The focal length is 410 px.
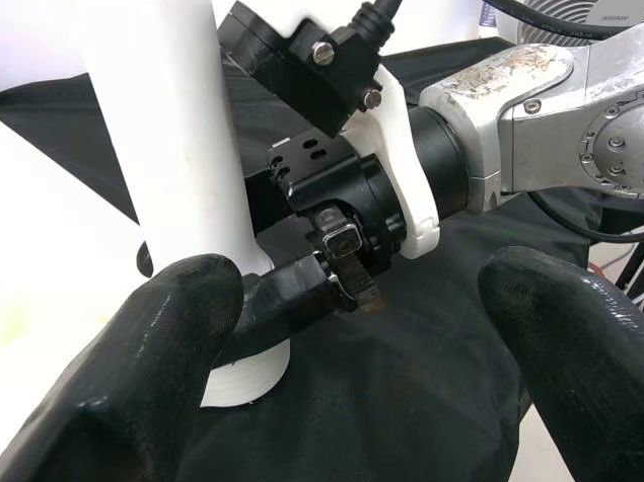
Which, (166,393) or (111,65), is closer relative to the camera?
(166,393)

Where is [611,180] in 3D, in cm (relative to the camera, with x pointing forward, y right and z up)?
(15.1, 10.7, 2.2)

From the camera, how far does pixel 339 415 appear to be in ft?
0.676

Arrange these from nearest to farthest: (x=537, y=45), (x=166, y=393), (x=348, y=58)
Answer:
(x=166, y=393)
(x=348, y=58)
(x=537, y=45)

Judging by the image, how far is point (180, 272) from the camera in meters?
0.080

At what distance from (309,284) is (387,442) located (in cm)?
10.8

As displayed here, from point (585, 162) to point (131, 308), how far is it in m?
0.157

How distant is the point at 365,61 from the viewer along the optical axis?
114 millimetres

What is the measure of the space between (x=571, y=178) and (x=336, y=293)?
0.326ft

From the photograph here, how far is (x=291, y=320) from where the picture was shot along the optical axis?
0.137 m

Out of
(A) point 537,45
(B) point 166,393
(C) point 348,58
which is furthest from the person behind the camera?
(A) point 537,45

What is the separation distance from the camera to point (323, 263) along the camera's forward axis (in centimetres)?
13.8

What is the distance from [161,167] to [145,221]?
0.079ft

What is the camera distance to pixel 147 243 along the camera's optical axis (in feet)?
0.507

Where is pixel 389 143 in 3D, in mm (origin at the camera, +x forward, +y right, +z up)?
(136, 22, 32)

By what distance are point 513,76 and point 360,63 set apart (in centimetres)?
7.1

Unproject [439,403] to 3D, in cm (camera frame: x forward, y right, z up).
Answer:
(21.3, 6.1, -8.4)

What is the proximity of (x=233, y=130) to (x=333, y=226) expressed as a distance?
0.162 ft

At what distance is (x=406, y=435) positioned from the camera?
7.84 inches

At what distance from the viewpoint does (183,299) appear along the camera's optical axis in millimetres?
74

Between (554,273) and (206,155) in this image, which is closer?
(554,273)

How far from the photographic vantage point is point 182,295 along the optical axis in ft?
0.244

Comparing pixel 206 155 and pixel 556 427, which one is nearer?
pixel 556 427
